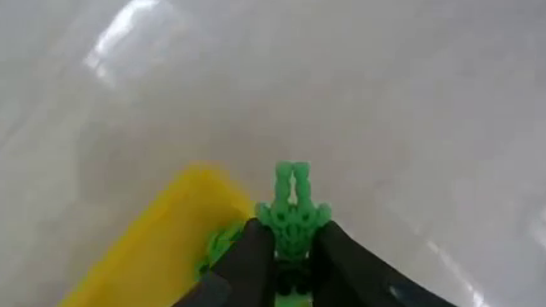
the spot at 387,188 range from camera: 22.0 centimeters
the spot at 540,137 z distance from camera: 24.7 centimeters
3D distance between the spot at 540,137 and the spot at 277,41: 16.9 centimeters
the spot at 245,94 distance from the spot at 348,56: 5.5 centimeters
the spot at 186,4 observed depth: 18.0 centimeters
